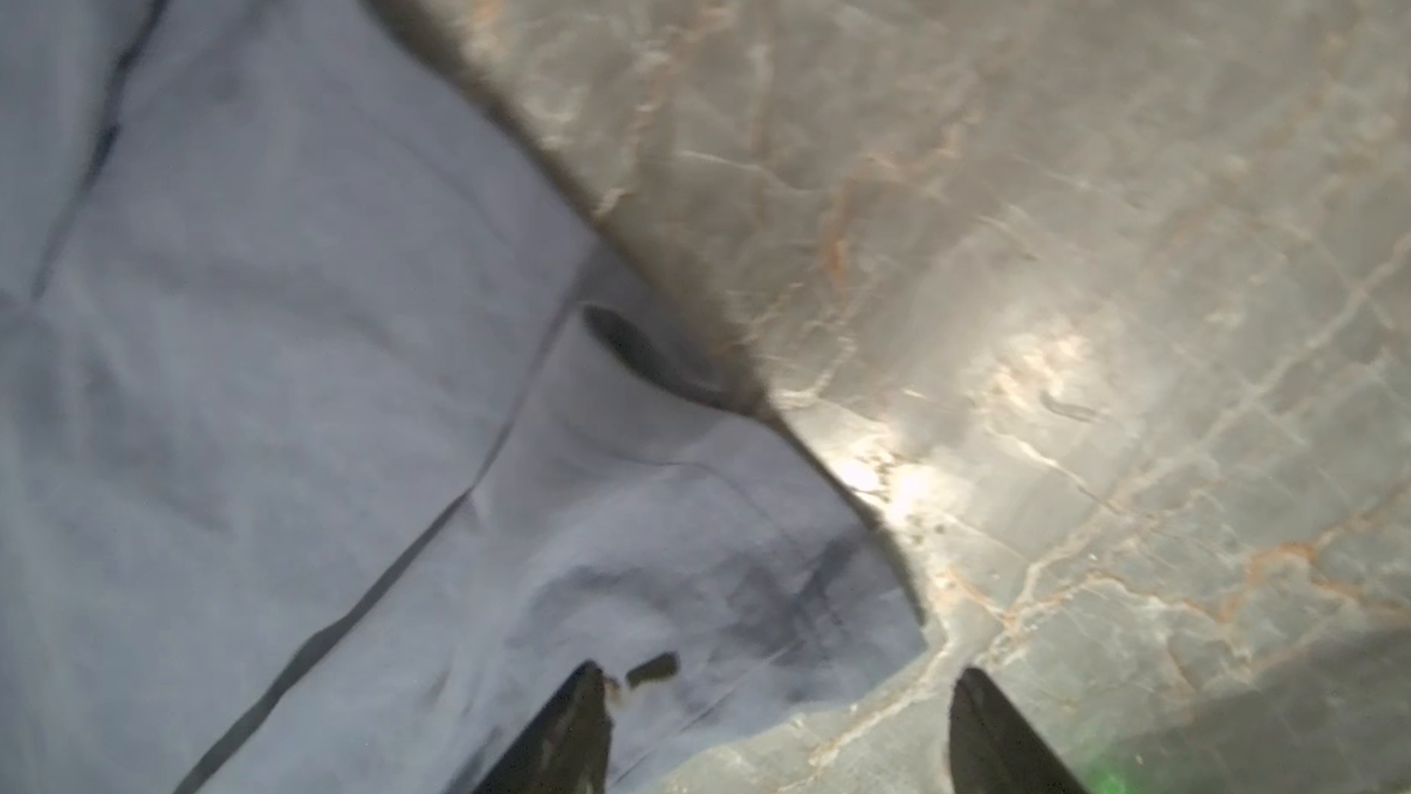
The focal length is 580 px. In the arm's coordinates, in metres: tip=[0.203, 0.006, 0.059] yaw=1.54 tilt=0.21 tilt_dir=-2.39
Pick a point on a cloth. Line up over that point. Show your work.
Cloth: pixel (379, 475)
Spot straight below the gripper: (814, 512)
Error right in the image ≈ -0.112 m
Error up in the image ≈ 0.004 m
Image right, in the arm's axes = (cos(yaw), sin(yaw)) = (cos(1.54), sin(1.54)) = (0.031, 1.000)
Image up, in the arm's axes = (-sin(yaw), cos(yaw)) = (-1.000, 0.031)
Move = error right · image right + error up · image up = -0.112 · (0.031, 1.000) + 0.004 · (-1.000, 0.031) = (-0.007, -0.112) m
New position = tip + move = (0.203, 0.006) + (-0.007, -0.112) = (0.196, -0.106) m
Length of the move = √((-0.007)² + (-0.112)²) = 0.112 m
Lined up before moving (within 0.02 m)? 0.112 ≥ 0.02, so no
